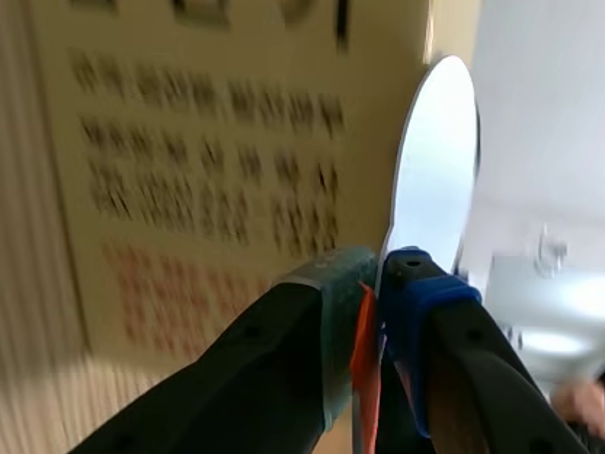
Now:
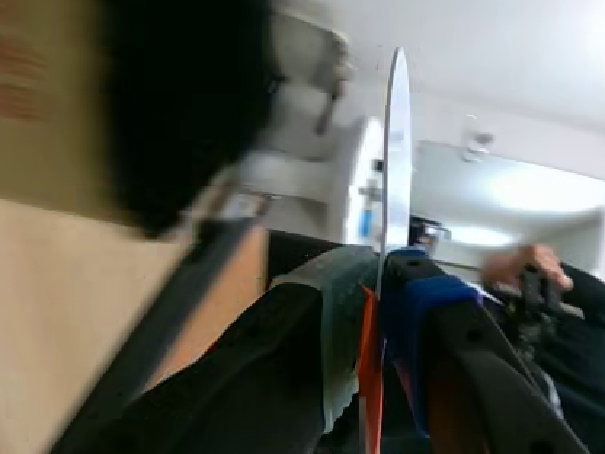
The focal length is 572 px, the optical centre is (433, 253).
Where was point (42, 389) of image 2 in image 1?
out of view
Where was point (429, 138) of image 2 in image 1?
[503, 251]
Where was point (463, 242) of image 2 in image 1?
[537, 348]
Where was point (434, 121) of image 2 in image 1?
[506, 233]
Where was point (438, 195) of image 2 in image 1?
[512, 304]
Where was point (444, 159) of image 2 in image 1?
[517, 269]
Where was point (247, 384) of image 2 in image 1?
on the gripper
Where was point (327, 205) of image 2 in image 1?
hidden
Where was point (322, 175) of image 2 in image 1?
hidden
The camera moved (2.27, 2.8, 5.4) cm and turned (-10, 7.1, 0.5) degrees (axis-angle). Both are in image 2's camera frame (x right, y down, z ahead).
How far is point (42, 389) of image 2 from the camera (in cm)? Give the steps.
Same point in image 1: out of view, so can't triangulate
Depth by eye ≈ 27.8 cm
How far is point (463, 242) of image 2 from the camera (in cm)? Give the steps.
Same point in image 1: (537, 348)
Lens distortion: small
With the camera's turn undone = (537, 348) rotated by (10, -7.1, -0.5) degrees = (464, 246)
Parallax in y = 246 − 242 = 4 px, too small to triangulate
Depth by eye ≈ 278.0 cm
